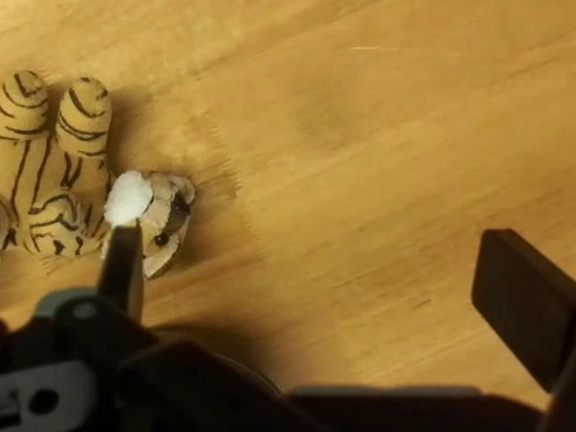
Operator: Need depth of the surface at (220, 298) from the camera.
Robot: ~403 millimeters
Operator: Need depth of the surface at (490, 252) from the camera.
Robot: ~165 millimeters
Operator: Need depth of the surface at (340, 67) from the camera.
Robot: ~386 millimeters
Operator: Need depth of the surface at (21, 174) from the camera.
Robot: ~318 millimeters
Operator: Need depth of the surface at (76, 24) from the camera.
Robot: ~352 millimeters
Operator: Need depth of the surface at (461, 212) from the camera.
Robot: ~420 millimeters
